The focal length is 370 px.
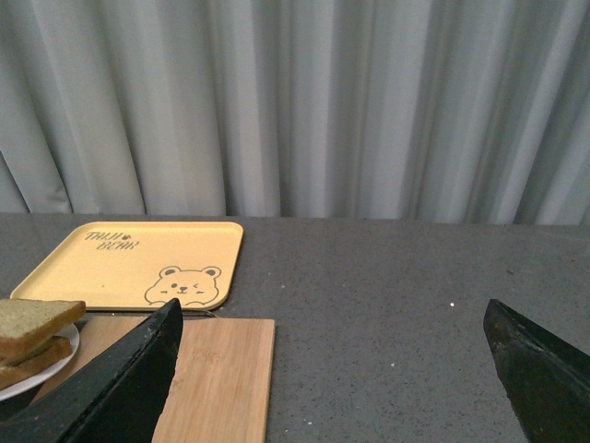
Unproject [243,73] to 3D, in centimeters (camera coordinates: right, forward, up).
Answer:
(-8.6, 60.6, 25.3)

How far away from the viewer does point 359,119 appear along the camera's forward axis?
2.196 ft

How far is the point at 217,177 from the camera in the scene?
0.709 metres

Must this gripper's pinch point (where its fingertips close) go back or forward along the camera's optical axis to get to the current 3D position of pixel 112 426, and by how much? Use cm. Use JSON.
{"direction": "back", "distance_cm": 3.1}

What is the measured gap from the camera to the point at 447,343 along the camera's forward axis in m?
0.451

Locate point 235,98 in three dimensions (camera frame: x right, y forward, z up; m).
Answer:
(-0.104, 0.634, 0.221)

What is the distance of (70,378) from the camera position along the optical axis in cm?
6.9

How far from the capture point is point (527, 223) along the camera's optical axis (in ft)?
2.408

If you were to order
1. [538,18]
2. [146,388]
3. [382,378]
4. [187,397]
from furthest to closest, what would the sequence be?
[538,18] > [382,378] > [187,397] > [146,388]

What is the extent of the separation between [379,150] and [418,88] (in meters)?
0.126

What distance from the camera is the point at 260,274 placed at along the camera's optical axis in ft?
1.882

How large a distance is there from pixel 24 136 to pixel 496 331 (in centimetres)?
80.0

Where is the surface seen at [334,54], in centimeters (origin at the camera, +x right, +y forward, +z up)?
(6.2, 59.2, 27.7)

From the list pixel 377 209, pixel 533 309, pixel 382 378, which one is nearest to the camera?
pixel 382 378

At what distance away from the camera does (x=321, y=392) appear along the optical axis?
39.3cm

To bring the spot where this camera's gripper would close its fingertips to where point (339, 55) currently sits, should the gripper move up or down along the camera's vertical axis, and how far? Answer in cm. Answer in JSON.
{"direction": "up", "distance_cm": 30.0}

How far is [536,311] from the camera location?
1.641 feet

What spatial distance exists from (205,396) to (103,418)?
34.0 cm

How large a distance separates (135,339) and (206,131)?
24.47 inches

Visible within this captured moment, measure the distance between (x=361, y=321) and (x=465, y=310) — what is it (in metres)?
0.147

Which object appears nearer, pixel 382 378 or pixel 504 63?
pixel 382 378

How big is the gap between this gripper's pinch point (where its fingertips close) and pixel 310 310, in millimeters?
413

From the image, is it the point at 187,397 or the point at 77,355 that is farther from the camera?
the point at 77,355

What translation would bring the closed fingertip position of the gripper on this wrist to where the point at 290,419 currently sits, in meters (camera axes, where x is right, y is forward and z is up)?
(-0.013, 0.267, -0.172)

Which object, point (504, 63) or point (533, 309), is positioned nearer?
point (533, 309)

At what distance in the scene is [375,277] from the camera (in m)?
0.565

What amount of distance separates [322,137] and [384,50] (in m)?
0.174
